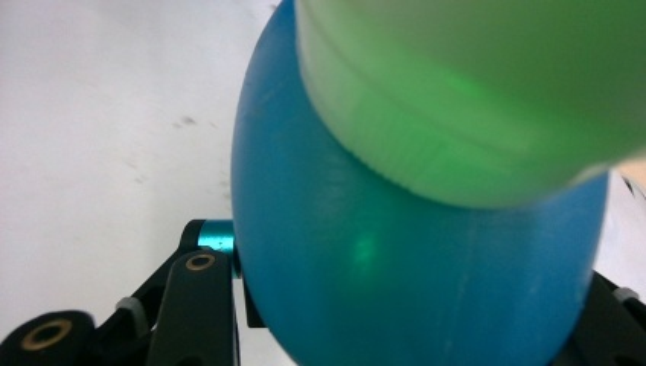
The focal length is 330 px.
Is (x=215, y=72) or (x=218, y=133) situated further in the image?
(x=215, y=72)

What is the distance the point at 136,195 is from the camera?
245mm

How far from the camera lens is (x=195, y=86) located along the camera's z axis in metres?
0.284

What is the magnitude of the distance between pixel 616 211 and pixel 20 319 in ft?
1.437

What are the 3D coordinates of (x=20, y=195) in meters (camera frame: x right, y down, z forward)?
(-0.220, 0.010, 0.239)

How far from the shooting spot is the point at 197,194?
249 millimetres

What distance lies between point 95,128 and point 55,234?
0.281 feet

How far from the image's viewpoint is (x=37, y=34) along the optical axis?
293 mm

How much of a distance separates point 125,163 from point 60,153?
0.051 meters

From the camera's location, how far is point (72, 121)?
0.264m

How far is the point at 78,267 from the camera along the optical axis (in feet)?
0.734

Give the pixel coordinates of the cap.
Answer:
[471,92]

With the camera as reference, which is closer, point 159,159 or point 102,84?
point 159,159

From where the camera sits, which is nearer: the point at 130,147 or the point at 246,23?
the point at 130,147

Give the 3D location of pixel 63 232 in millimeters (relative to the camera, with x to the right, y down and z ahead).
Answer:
(-183, 35, 232)

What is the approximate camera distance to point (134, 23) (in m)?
0.306

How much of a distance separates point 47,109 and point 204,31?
0.477ft

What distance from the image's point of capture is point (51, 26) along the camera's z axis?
298 mm
